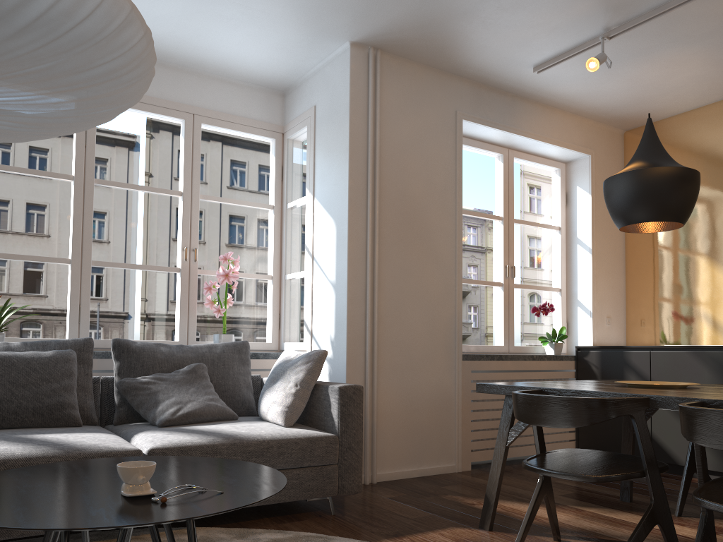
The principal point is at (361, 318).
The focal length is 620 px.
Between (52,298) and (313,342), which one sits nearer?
(313,342)

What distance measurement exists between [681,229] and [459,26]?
8.49 ft

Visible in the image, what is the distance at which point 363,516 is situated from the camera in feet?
10.2

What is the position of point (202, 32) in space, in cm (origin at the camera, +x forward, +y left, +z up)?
(387, 98, 177)

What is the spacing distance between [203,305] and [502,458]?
170ft

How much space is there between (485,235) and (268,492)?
6002 centimetres

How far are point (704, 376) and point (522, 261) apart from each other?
154 feet

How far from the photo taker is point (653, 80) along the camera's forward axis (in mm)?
4480

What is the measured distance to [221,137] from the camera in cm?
5351

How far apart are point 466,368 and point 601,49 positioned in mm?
2198

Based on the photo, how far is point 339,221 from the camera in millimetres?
3998

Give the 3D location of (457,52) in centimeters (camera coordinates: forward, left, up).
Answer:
(409, -63, 174)

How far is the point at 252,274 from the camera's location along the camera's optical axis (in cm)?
458

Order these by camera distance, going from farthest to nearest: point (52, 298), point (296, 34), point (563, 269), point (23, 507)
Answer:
1. point (52, 298)
2. point (563, 269)
3. point (296, 34)
4. point (23, 507)

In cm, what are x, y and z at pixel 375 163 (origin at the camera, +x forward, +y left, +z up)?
(401, -9, 99)

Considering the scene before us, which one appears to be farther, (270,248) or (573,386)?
(270,248)

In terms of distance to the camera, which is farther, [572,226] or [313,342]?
[572,226]

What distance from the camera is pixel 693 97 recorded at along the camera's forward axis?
4.77 meters

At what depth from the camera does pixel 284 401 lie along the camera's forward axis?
3266mm

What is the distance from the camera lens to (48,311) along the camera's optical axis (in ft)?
171

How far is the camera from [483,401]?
4470 millimetres

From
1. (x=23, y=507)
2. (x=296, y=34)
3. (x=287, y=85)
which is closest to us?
(x=23, y=507)

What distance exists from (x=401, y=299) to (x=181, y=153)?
3256cm
